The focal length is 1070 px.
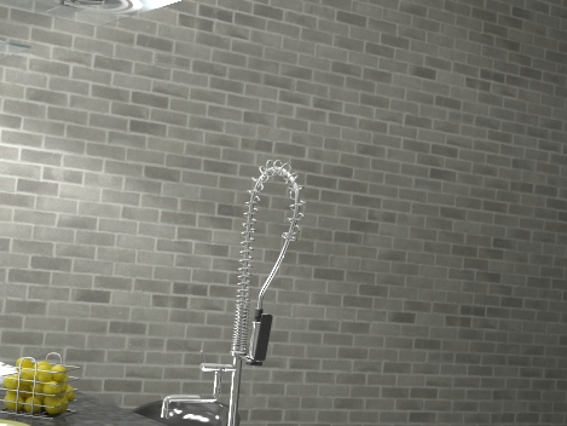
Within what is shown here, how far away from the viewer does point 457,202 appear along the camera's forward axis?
8.01m

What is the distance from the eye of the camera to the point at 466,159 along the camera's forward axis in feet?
26.4

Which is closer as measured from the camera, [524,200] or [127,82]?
[127,82]

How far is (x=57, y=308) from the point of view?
6.19m

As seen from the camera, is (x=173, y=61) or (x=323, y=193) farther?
(x=323, y=193)

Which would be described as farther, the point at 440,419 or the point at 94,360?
the point at 440,419

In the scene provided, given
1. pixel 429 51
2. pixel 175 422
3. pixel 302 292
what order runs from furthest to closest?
pixel 429 51 > pixel 302 292 > pixel 175 422

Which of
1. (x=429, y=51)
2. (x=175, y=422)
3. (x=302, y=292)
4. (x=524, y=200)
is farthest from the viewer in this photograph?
(x=524, y=200)

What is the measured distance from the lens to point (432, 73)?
7.85 metres

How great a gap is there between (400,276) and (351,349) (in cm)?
66

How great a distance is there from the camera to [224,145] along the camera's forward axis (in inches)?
269

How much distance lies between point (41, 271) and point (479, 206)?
11.5 ft

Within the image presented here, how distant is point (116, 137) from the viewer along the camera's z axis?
6398 mm

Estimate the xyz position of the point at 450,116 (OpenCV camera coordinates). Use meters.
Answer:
(1.20, -0.70, 7.96)

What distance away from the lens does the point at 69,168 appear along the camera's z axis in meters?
6.22

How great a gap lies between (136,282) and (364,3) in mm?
2568

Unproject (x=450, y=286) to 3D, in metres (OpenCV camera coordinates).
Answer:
(1.20, 0.53, 7.98)

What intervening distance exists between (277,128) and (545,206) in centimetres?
257

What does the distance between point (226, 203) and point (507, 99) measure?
261 cm

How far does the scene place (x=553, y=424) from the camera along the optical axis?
28.3ft

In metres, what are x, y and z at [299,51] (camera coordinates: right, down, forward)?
(0.10, -1.07, 7.17)

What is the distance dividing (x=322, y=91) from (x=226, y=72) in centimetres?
76

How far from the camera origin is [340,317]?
24.3ft
